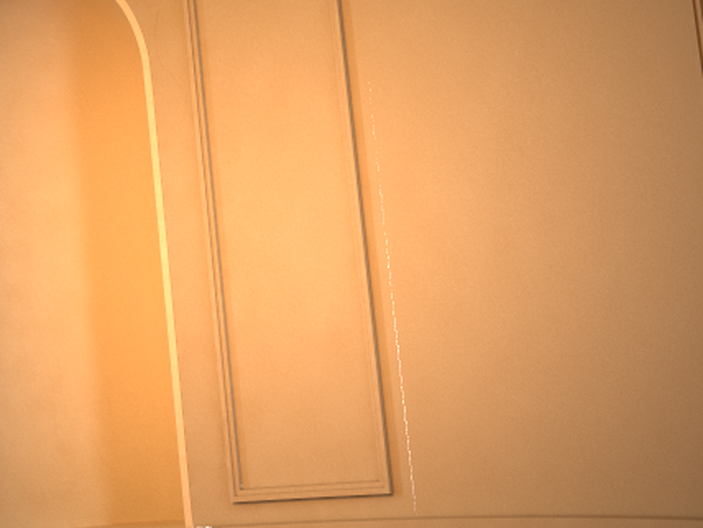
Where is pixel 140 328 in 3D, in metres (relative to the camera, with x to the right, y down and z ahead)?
(-0.89, 0.27, 6.06)

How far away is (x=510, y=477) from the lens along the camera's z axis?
182 inches

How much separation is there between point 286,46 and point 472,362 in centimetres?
139

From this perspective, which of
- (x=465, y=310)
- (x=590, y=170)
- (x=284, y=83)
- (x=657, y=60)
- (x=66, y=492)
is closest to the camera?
(x=657, y=60)

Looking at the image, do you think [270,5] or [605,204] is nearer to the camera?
[605,204]

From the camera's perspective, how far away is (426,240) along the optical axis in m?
4.87

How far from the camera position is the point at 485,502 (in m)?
4.69

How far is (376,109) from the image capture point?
5.02 meters

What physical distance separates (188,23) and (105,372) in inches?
61.1

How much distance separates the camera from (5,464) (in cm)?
591

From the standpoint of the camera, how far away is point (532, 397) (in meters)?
4.53

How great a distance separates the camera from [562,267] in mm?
4416

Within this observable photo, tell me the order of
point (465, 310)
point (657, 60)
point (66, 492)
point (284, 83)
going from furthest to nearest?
point (66, 492) → point (284, 83) → point (465, 310) → point (657, 60)

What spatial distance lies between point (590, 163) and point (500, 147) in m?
0.40

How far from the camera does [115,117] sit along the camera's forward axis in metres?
6.16

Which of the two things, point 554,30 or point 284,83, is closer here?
point 554,30

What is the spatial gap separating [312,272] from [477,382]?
807 millimetres

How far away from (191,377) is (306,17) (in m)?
1.40

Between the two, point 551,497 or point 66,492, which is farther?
point 66,492

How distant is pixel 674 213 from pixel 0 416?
3100mm

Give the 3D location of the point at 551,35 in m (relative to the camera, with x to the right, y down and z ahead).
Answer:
(0.60, -0.69, 4.43)

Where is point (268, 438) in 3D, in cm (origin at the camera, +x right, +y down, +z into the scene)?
(-30, 63, 529)

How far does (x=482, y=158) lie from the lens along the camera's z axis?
184 inches
